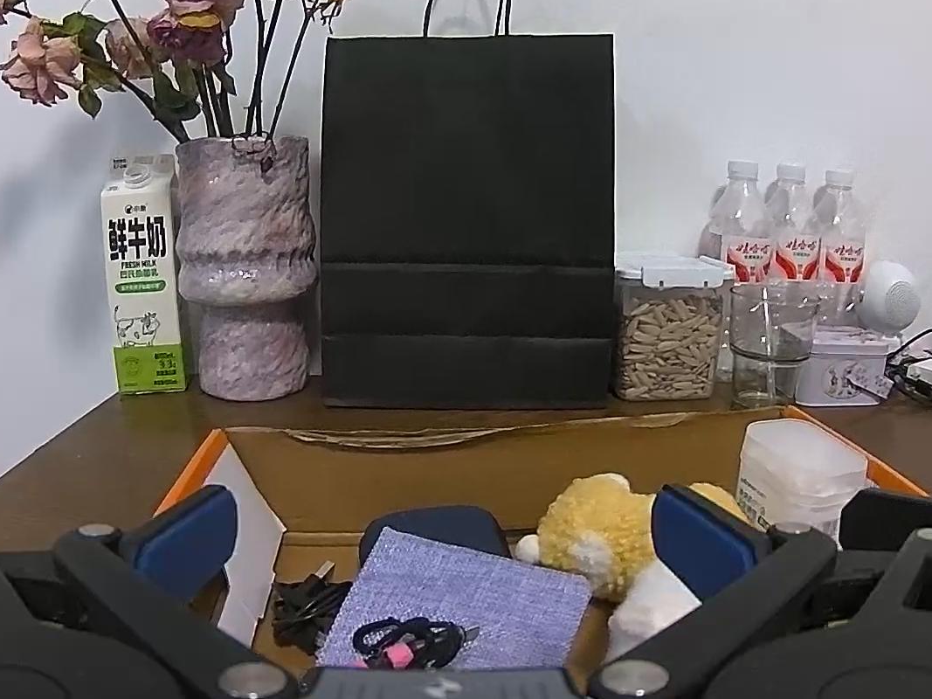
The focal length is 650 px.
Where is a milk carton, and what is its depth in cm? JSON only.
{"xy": [137, 218], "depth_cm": 57.9}
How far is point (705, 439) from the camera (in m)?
0.35
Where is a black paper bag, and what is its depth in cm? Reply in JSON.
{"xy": [467, 160], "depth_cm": 54.9}
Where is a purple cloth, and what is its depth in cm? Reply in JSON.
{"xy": [526, 609], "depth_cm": 24.4}
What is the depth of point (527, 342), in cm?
57.1
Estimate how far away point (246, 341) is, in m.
0.59
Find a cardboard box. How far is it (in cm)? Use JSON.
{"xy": [321, 483], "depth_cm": 34.8}
